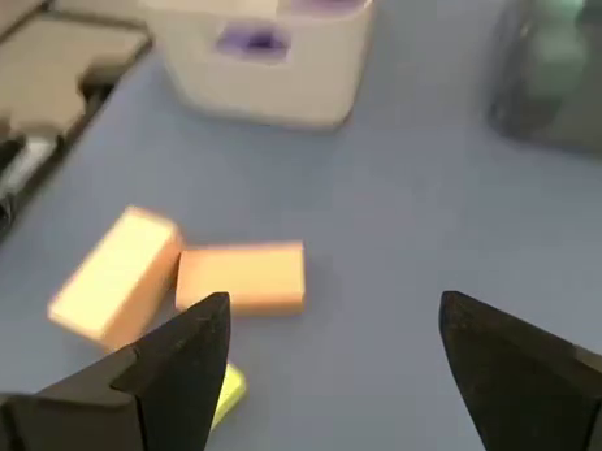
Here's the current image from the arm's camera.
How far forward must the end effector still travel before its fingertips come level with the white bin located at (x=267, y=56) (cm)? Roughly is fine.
16

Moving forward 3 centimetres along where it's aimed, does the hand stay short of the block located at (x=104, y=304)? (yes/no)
yes

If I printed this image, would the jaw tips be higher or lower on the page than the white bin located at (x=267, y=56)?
lower

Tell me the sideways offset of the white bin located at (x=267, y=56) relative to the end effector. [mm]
left by 25

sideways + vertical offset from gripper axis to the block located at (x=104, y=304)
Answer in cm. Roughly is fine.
left by 9 and down by 3

